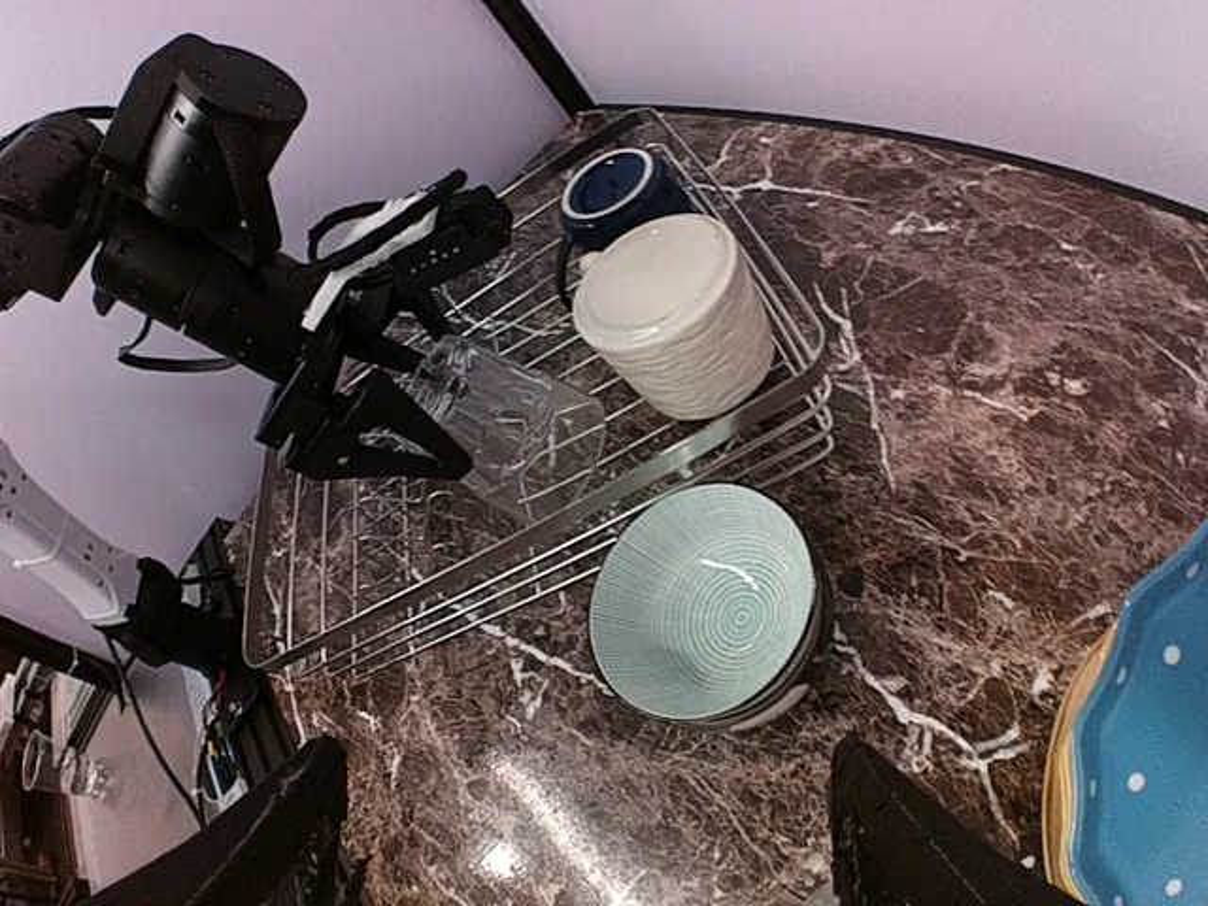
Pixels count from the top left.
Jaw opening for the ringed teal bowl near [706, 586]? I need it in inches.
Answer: Around 4.3 inches across.
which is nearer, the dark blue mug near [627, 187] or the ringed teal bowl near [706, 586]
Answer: The nearer one is the ringed teal bowl.
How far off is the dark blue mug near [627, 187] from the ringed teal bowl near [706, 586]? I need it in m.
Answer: Around 0.255 metres.
